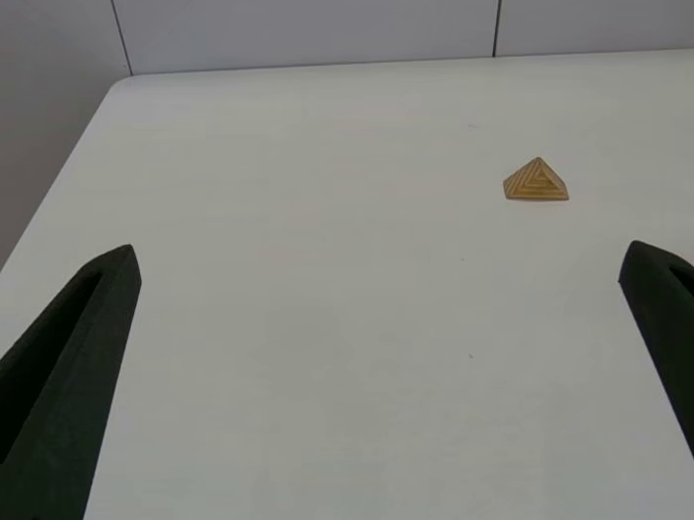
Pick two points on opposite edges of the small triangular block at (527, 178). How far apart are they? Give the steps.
Real span ≈ 4.2 cm
Opposite edges: (505, 178), (561, 178)
Span in pixels = 561 − 505 = 56 px
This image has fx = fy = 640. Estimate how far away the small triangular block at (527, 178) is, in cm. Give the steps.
Distance = focal length × real span / span in pixels = 640 × 4.2 / 56 = 48.0 cm
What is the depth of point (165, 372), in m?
0.377
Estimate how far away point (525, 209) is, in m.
0.488
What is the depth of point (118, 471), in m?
0.328
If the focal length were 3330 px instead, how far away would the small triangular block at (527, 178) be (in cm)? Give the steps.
Distance = focal length × real span / span in pixels = 3330 × 4.2 / 56 = 249.8 cm
